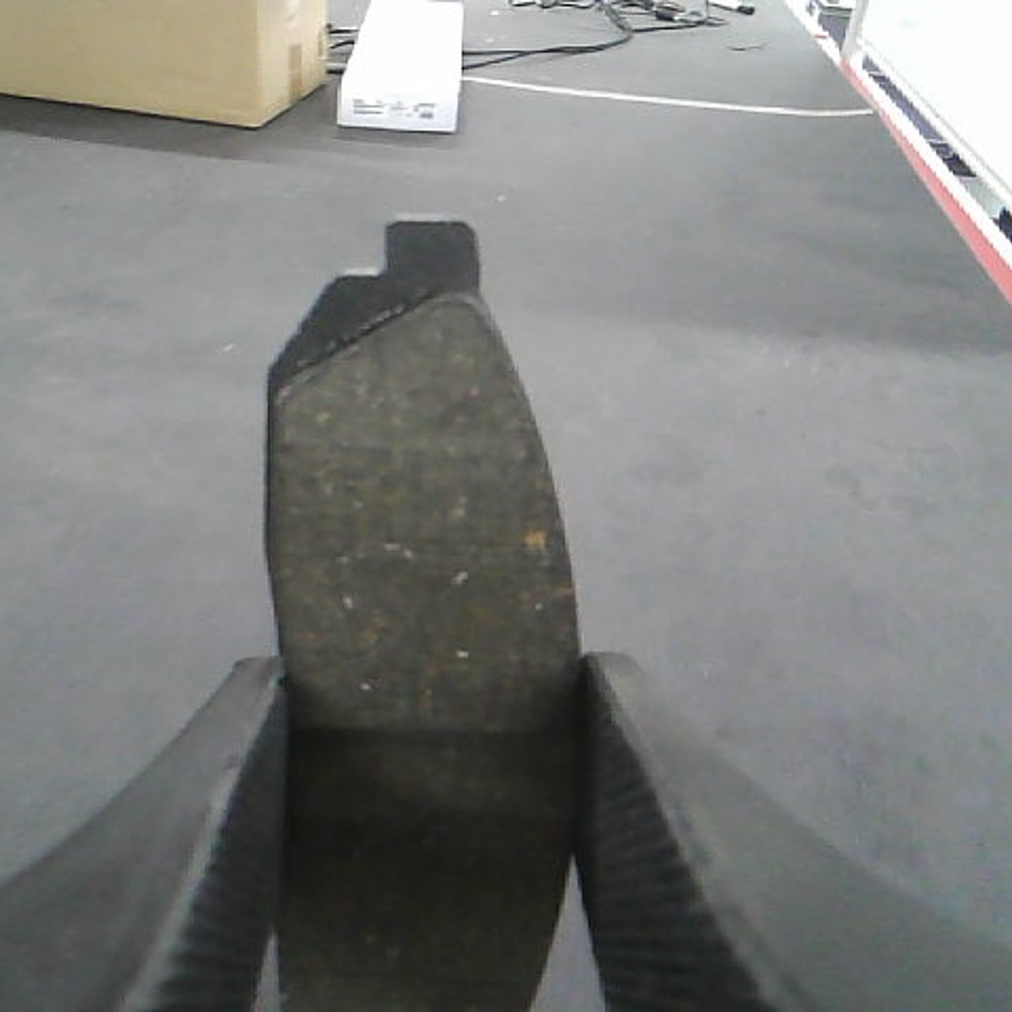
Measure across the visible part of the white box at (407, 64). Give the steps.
Real size ~ 13.6 cm
Edge pixels: (348, 62), (459, 67)
Apparent size = sqrt((459 - 348)**2 + (67 - 62)**2) = 111 px
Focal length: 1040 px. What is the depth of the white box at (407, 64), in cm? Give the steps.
Distance = focal length * real size / apparent size = 1040 * 13.6 / 111 = 127.4 cm
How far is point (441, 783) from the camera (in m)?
0.132
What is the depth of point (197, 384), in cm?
68.5
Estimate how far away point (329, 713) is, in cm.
13.2
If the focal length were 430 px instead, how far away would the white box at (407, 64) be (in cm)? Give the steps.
Distance = focal length * real size / apparent size = 430 * 13.6 / 111 = 52.7 cm
